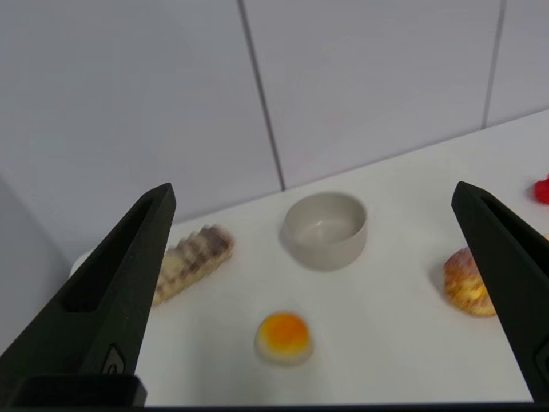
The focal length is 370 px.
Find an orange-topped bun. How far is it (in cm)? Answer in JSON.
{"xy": [283, 347], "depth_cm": 38.7}
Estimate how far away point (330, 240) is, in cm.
54.2
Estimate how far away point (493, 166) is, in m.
0.61
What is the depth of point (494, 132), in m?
0.69
